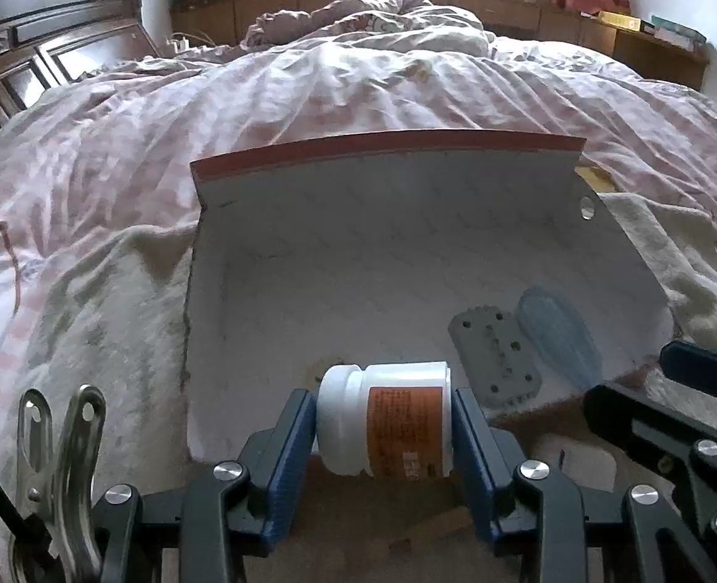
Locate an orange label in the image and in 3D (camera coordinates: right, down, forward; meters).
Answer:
[387, 421], at (0.008, 0.037, 0.105)

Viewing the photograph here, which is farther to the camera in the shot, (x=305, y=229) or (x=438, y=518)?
(x=305, y=229)

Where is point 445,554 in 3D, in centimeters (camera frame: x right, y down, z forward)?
(4.2, 13.2, 15.5)

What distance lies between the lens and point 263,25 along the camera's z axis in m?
0.933

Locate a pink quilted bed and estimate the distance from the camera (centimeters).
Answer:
(385,82), 46.1 centimeters

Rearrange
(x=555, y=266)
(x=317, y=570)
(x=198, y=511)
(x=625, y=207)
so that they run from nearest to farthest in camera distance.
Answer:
1. (x=198, y=511)
2. (x=317, y=570)
3. (x=555, y=266)
4. (x=625, y=207)

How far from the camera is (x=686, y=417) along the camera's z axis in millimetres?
72

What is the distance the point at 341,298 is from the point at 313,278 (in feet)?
0.087

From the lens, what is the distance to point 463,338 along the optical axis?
22.5 cm

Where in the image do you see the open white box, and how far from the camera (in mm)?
(385, 231), 282 mm

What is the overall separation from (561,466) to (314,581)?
5.46 inches

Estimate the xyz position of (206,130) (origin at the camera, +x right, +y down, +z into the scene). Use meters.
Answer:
(-0.190, -0.199, 0.415)

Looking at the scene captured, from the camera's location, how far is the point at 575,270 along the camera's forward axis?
265 mm

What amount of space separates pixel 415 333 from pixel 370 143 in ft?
0.398

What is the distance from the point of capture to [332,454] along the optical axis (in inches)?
4.35

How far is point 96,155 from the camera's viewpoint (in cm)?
42.7

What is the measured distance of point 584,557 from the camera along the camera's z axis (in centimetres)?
4.6

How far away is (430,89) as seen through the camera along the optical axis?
45.4 cm

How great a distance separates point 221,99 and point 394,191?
1.199ft

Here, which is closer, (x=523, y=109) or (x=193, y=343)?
(x=193, y=343)

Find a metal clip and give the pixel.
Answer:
[60,479]
